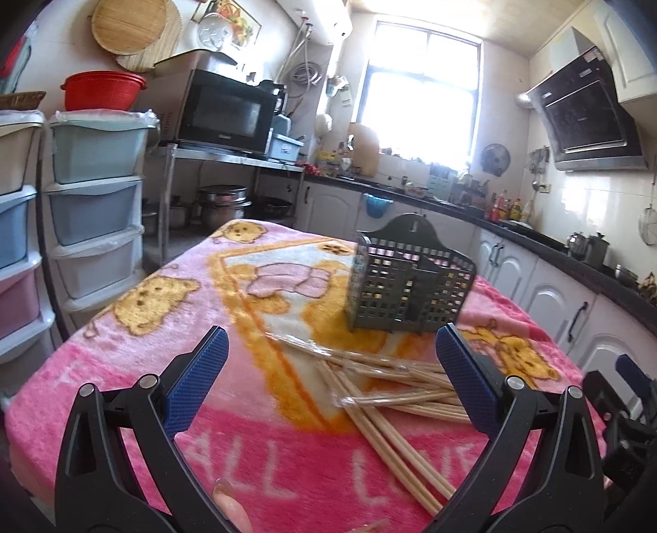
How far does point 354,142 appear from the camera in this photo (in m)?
2.066

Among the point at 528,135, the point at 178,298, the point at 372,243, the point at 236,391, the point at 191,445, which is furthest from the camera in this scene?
the point at 528,135

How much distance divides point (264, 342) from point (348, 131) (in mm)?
2198

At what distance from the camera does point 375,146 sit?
206.1 centimetres

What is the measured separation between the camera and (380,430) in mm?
182

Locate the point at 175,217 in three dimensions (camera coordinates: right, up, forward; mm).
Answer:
(-675, 194, 969)

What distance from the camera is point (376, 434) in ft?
0.571

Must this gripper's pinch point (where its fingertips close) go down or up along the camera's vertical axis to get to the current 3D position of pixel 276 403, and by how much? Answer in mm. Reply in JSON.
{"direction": "down", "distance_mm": 91}

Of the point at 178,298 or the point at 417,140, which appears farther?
the point at 417,140

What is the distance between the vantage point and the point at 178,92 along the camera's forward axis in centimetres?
58.6

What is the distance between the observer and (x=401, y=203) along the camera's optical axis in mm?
1617

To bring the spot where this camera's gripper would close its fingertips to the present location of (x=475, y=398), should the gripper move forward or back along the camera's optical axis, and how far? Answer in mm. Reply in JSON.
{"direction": "back", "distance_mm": 63}

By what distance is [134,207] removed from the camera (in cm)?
59.2

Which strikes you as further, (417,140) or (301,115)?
(417,140)

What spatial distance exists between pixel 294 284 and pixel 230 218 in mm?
757

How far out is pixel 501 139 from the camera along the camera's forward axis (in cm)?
171.6

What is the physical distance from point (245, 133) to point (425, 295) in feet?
2.820

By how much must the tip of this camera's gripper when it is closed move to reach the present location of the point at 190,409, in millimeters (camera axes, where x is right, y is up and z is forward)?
(-47, -17, -63)

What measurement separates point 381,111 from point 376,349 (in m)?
2.368

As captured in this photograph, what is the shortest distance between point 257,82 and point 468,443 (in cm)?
193.5

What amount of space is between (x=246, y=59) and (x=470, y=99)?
6.662ft

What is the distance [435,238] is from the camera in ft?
1.253

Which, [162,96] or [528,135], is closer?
[162,96]

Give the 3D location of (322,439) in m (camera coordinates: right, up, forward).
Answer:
(-0.005, -0.145, 0.169)

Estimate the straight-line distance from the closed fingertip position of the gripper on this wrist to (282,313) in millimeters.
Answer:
222

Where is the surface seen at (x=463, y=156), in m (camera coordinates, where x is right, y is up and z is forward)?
(1.254, 0.980, 1.961)

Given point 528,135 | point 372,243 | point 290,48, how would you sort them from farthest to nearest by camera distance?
1. point 528,135
2. point 290,48
3. point 372,243
